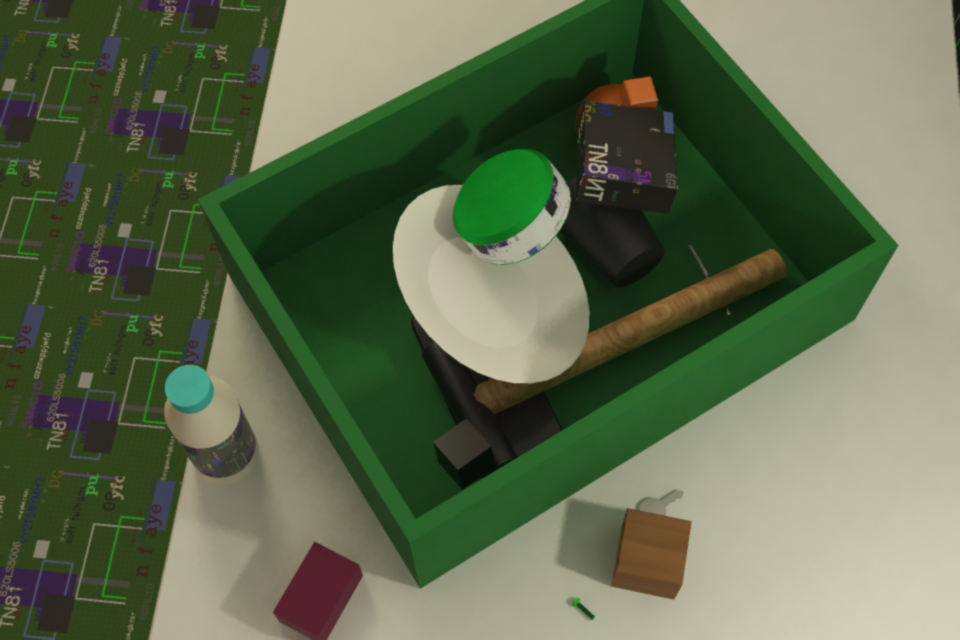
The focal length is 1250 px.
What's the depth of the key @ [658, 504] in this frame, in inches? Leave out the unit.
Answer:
36.1
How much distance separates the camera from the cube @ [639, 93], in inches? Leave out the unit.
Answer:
38.4
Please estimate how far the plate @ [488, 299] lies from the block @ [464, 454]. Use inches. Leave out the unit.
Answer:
5.0
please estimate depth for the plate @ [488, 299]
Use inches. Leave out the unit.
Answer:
36.6
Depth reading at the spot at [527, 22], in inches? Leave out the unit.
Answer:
44.0
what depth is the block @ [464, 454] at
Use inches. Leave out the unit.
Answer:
34.1
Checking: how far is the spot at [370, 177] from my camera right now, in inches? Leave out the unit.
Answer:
38.8
